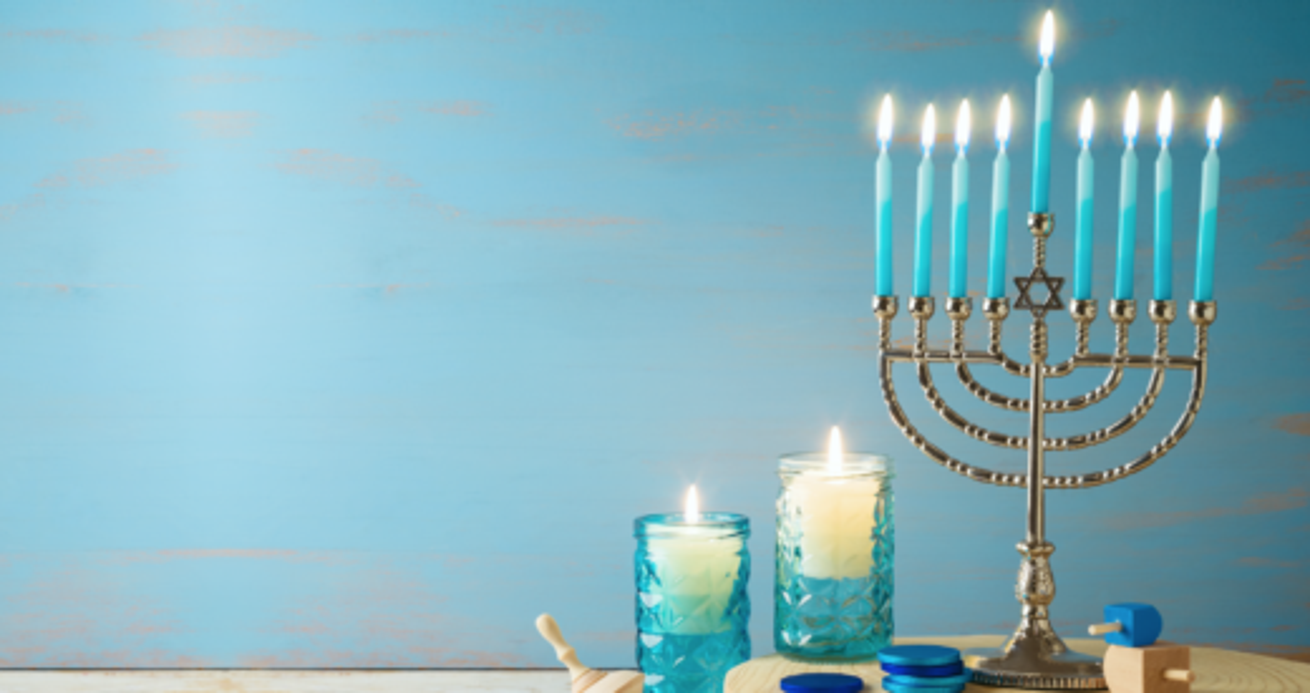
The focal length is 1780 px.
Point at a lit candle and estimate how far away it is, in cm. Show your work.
Pixel: (835, 555)
Opposite edges: (832, 658), (837, 429)
Size in the image = sqrt((837 - 832)^2 + (658 - 429)^2) = 229 px
Physical size ≈ 13.0 cm
Depth = focal length * physical size / size in the image = 1780 * 13.0 / 229 = 101.0 cm
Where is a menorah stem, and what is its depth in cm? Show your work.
Pixel: (1036, 439)
Opposite edges: (1036, 543), (1039, 318)
Size in the image = sqrt((1039 - 1036)^2 + (543 - 318)^2) = 225 px
Physical size ≈ 12.6 cm
Depth = focal length * physical size / size in the image = 1780 * 12.6 / 225 = 99.7 cm
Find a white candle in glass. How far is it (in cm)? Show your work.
Pixel: (837, 515)
Opposite edges: (835, 427), (837, 578)
Size in the image = sqrt((837 - 835)^2 + (578 - 427)^2) = 151 px
Physical size ≈ 8.6 cm
Depth = focal length * physical size / size in the image = 1780 * 8.6 / 151 = 101.4 cm
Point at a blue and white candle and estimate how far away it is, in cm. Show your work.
Pixel: (1165, 205)
Opposite edges: (1165, 298), (1167, 91)
Size in the image = sqrt((1167 - 1165)^2 + (298 - 91)^2) = 207 px
Physical size ≈ 11.2 cm
Depth = focal length * physical size / size in the image = 1780 * 11.2 / 207 = 96.3 cm
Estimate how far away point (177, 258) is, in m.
1.30
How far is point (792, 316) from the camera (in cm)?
129.2
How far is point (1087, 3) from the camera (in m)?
1.27
